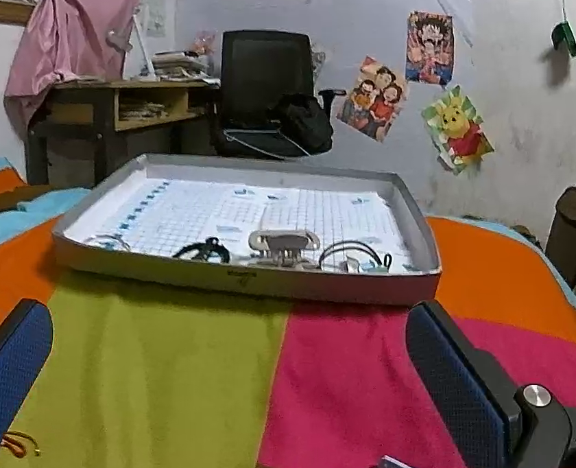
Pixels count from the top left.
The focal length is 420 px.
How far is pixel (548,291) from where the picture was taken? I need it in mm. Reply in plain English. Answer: The estimated depth of pixel (548,291) from the camera is 377 mm.
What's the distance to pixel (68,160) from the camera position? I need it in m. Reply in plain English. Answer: The camera sees pixel (68,160) at a depth of 1.251 m.
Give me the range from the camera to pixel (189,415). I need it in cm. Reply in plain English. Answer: In this image, the depth of pixel (189,415) is roughly 27.2 cm.
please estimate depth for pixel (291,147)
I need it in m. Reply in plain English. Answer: The range from the camera to pixel (291,147) is 1.653 m.
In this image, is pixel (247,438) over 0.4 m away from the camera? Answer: nope
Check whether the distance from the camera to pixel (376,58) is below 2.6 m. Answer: yep
